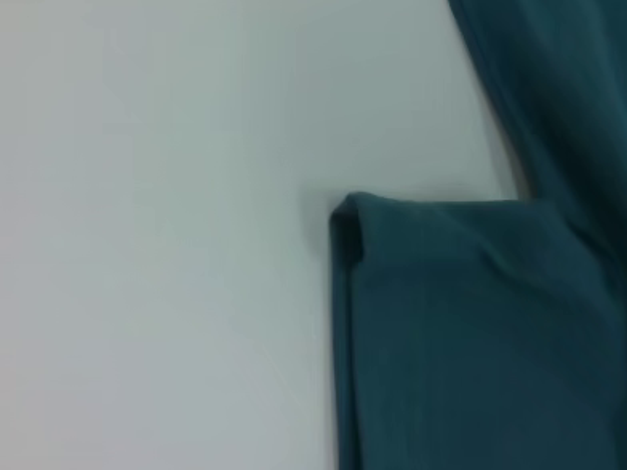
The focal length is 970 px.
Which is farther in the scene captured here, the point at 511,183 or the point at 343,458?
the point at 511,183

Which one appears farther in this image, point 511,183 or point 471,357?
point 511,183

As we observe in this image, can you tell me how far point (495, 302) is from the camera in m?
0.256

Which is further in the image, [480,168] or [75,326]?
[480,168]

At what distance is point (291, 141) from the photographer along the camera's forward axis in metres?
0.255

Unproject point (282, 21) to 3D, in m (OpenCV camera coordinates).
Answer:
(-0.009, -0.060, 0.274)

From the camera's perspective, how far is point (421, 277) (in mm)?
249

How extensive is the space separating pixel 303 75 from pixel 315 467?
10.8 centimetres

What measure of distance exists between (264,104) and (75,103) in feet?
0.166

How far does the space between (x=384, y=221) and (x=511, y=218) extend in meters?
0.043

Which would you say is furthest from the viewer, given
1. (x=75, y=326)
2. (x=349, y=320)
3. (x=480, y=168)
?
(x=480, y=168)

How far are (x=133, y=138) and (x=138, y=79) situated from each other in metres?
0.018

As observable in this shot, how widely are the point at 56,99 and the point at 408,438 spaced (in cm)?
11.5

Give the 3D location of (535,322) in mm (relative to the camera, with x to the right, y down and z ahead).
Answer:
(58, 23, 259)

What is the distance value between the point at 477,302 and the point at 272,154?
0.066 metres

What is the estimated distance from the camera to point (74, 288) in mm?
211

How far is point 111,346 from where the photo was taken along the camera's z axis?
208mm

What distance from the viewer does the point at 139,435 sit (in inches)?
7.97

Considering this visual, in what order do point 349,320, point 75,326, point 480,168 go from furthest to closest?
1. point 480,168
2. point 349,320
3. point 75,326

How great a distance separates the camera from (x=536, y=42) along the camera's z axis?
303 mm

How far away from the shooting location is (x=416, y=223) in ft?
0.813

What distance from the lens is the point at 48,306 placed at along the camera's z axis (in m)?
0.206

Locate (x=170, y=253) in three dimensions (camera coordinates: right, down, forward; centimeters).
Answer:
(-3.3, 0.4, 22.5)
